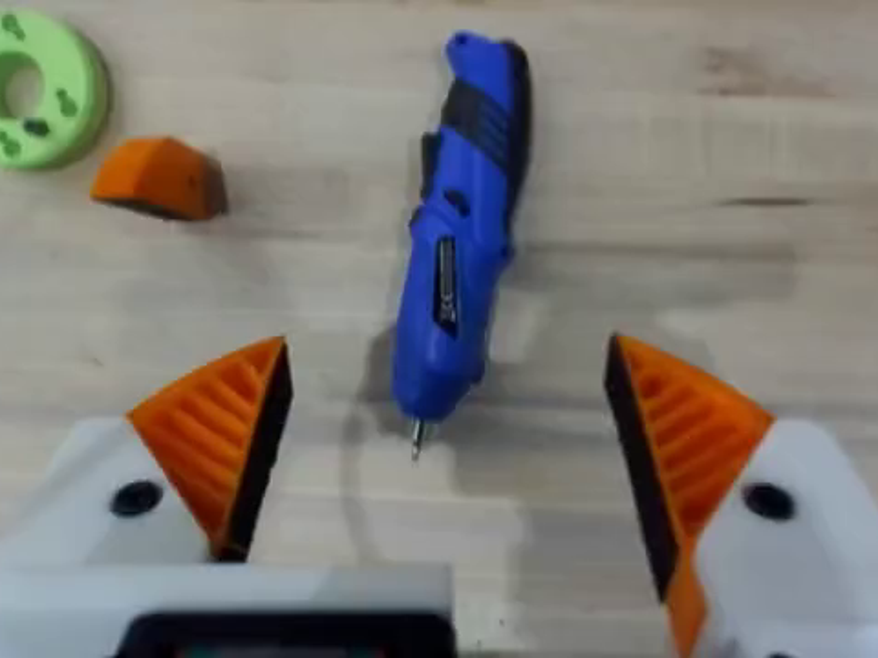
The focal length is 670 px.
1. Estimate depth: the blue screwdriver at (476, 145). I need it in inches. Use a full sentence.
The camera is separated from the blue screwdriver at (476, 145) by 13.2 in.
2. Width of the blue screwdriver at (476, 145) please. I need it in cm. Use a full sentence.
The breadth of the blue screwdriver at (476, 145) is about 5.3 cm.
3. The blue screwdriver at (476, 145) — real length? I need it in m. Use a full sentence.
Measured end to end, the blue screwdriver at (476, 145) is approximately 0.195 m.
